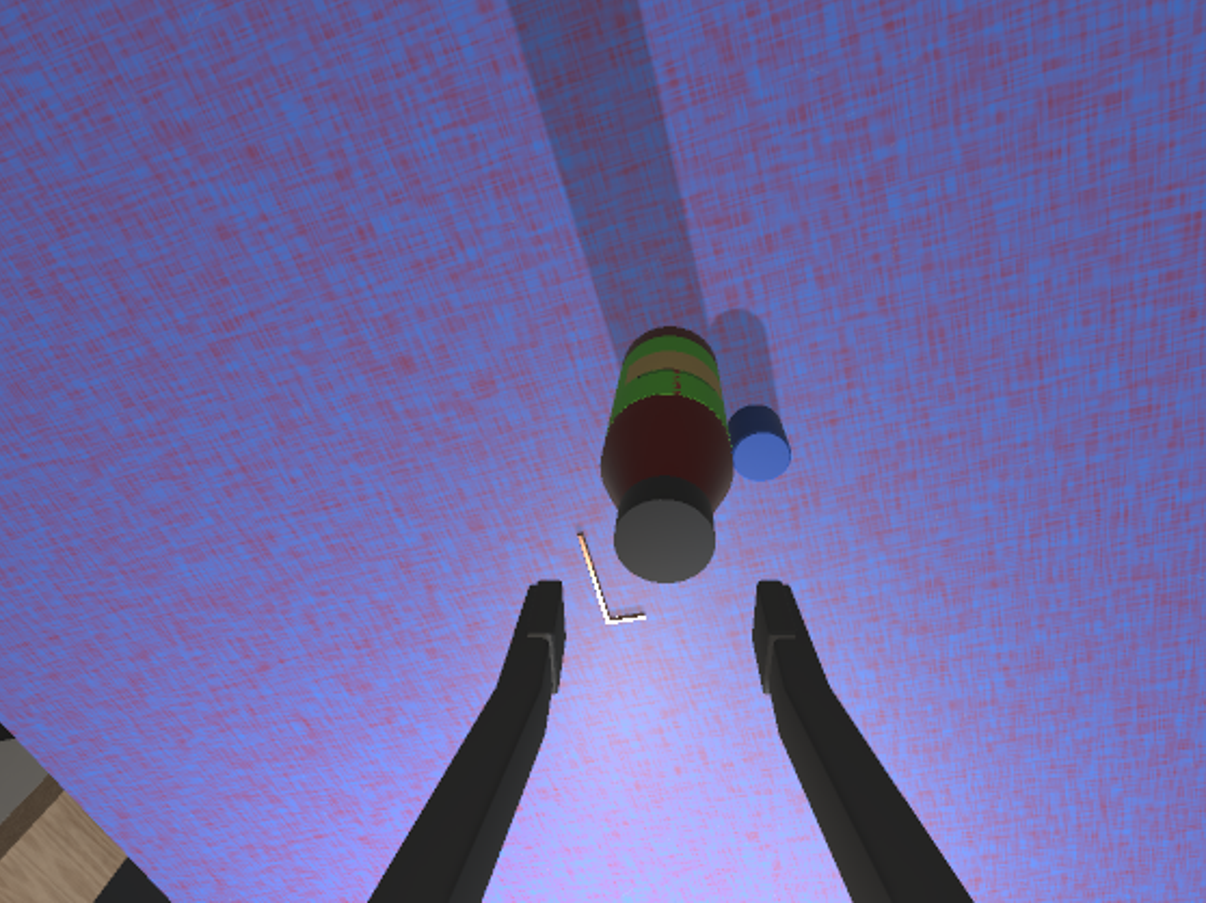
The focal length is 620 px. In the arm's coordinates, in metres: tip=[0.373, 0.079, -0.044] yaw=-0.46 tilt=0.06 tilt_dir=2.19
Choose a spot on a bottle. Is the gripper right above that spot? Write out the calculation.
Bottle: at (666, 456)
Where the gripper would land: (661, 538)
Error right in the picture: about 0.001 m
Error up in the picture: about 0.014 m
Picture right, in the arm's axes = (cos(yaw), sin(yaw)) = (cos(-0.46), sin(-0.46)) = (0.896, -0.444)
Picture up, in the arm's axes = (-sin(yaw), cos(yaw)) = (0.444, 0.896)
Move = error right * picture right + error up * picture up = 0.001 * (0.896, -0.444) + 0.014 * (0.444, 0.896) = (0.007, 0.012) m
Target = tip + move = (0.373, 0.079) + (0.007, 0.012) = (0.380, 0.091) m
Distance to move = sqrt(0.007^2 + 0.012^2) = 0.014 m
Lined up (within 0.02 m)? 0.014 < 0.02, so yes
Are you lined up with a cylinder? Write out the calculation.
Cylinder: at (759, 443)
Where the gripper would land: (661, 538)
Error right in the picture: about 0.043 m
Error up in the picture: about -0.024 m (measured in the arm's xy plane; from this camera angle, the point appears above the landing spot)
Picture right, in the arm's axes = (cos(yaw), sin(yaw)) = (cos(-0.46), sin(-0.46)) = (0.896, -0.444)
Picture up, in the arm's axes = (-sin(yaw), cos(yaw)) = (0.444, 0.896)
Move = error right * picture right + error up * picture up = 0.043 * (0.896, -0.444) + (-0.024) * (0.444, 0.896) = (0.028, -0.041) m
Target = tip + move = (0.373, 0.079) + (0.028, -0.041) = (0.401, 0.038) m
Distance to move = sqrt(0.028^2 + (-0.041)^2) = 0.050 m
Lined up (within 0.02 m)? 0.050 >= 0.02, so no
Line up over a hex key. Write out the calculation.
Hex key: at (599, 590)
Where the gripper would land: (661, 538)
Error right in the picture: about -0.038 m
Error up in the picture: about -0.138 m
Picture right, in the arm's axes = (cos(yaw), sin(yaw)) = (cos(-0.46), sin(-0.46)) = (0.896, -0.444)
Picture up, in the arm's axes = (-sin(yaw), cos(yaw)) = (0.444, 0.896)
Move = error right * picture right + error up * picture up = -0.038 * (0.896, -0.444) + (-0.138) * (0.444, 0.896) = (-0.095, -0.107) m
Target = tip + move = (0.373, 0.079) + (-0.095, -0.107) = (0.278, -0.028) m
Distance to move = sqrt((-0.095)^2 + (-0.107)^2) = 0.143 m
Lined up to begin with (within 0.02 m)? 0.143 >= 0.02, so no
